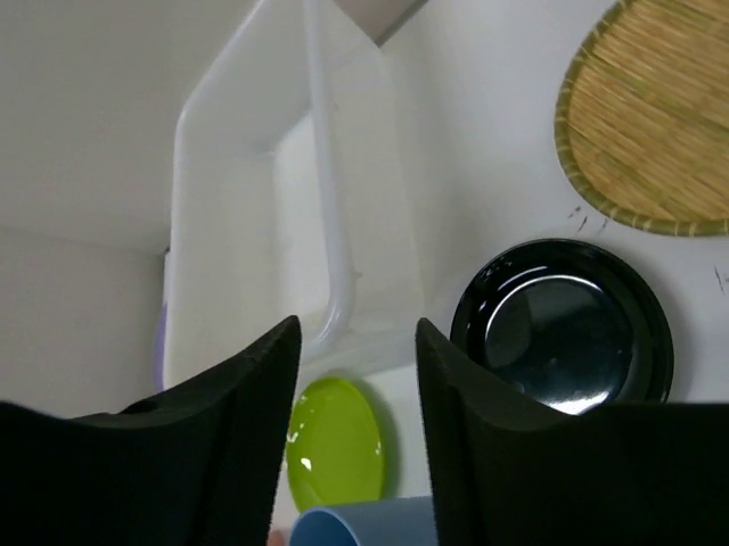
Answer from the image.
- Would the black plate at 558,315 get closer to the centre if the camera's view shifted left?
A: no
B: yes
- A
- If the left and right halves of the photo were swapped, would the woven disc end up in the left half?
A: yes
B: no
- A
- Suppose the picture were reflected as in a mirror. Where would the woven disc sit relative to the gripper, right or left?
A: right
B: left
- B
- If the camera wanted to lean toward the black plate at 558,315, which way would it lean, right or left?
A: left
B: right
- B
